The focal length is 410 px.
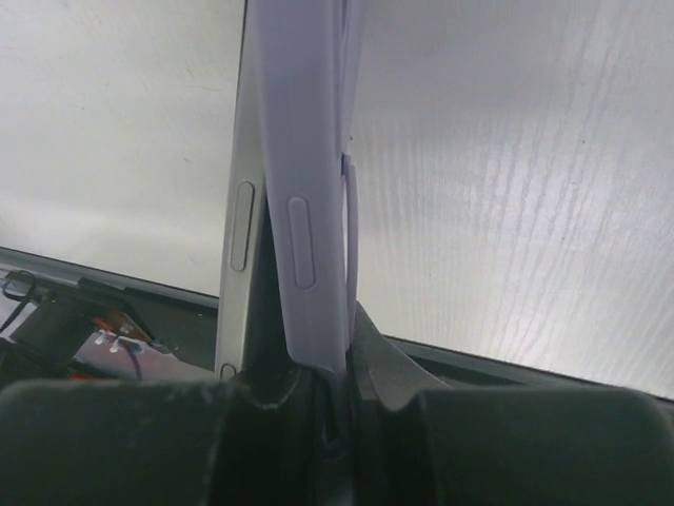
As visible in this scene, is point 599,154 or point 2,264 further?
point 2,264

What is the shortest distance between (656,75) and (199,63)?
155 mm

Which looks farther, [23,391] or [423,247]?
[423,247]

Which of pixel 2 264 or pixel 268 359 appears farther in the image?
pixel 2 264

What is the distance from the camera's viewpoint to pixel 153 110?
193 millimetres

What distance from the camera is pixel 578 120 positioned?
0.129 meters

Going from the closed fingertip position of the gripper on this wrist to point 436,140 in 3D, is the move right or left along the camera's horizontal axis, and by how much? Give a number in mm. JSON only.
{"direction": "right", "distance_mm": 38}

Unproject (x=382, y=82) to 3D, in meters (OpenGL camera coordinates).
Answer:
(0.016, 0.061, -0.143)

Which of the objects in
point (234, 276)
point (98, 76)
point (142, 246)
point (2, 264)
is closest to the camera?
point (234, 276)

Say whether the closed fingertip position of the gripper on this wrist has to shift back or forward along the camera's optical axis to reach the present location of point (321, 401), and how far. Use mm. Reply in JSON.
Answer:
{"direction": "back", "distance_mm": 60}

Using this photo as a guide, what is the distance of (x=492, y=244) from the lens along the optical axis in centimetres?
18.0

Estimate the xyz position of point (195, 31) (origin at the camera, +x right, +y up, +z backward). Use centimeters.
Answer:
(-5.4, 8.6, -15.3)

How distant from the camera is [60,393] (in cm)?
3.4

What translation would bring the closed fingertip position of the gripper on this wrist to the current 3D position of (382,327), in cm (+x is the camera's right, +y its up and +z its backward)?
(3.0, -2.7, -11.8)

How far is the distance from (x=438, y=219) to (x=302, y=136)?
0.122m

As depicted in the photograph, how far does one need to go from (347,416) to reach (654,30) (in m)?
0.125

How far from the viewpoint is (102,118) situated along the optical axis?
0.211 meters

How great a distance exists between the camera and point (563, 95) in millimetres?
125

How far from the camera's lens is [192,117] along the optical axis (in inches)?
7.38

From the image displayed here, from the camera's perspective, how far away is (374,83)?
144 mm

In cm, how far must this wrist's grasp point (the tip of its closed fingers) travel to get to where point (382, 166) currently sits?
6.3

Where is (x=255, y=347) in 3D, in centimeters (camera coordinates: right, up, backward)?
(-1.8, -2.0, -9.1)

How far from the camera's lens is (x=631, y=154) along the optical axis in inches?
5.15

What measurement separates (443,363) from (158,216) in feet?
0.694

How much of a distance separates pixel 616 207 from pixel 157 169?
8.58 inches

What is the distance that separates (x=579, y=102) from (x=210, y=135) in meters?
0.150

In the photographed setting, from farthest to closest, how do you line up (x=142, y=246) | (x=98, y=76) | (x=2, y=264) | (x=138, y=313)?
(x=2, y=264), (x=138, y=313), (x=142, y=246), (x=98, y=76)
